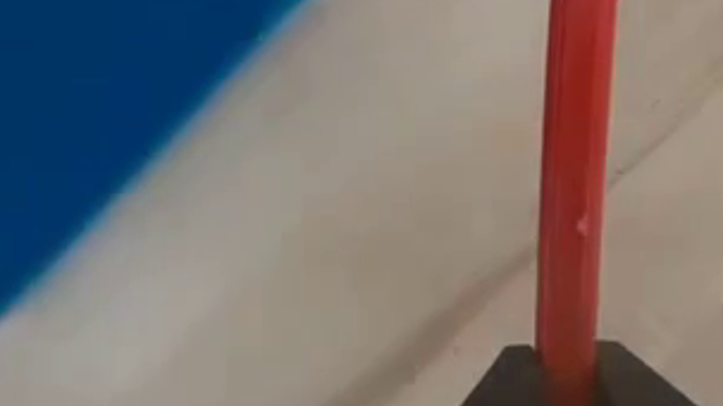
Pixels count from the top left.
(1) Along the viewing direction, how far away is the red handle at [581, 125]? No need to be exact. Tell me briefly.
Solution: The depth of the red handle at [581, 125] is 0.09m.
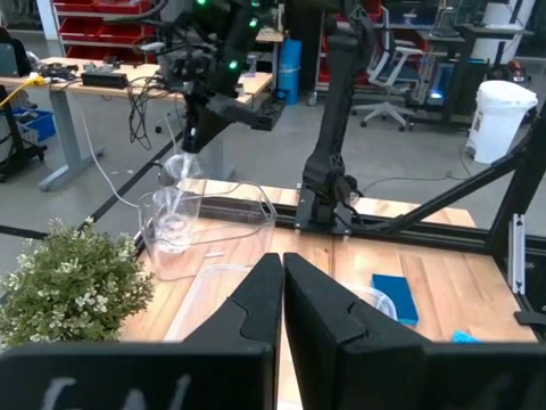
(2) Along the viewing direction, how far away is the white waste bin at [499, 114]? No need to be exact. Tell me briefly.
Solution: The depth of the white waste bin at [499, 114] is 3.03m.
